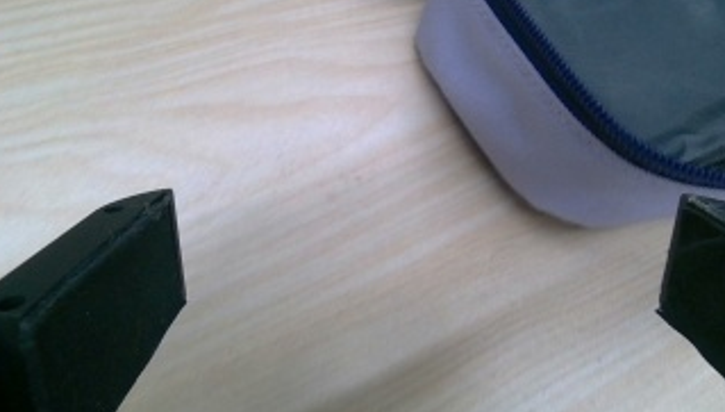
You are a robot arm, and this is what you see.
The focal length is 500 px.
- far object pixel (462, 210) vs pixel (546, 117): Pixel (462, 210).
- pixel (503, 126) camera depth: 14.1 cm.
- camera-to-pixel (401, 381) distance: 13.2 cm.
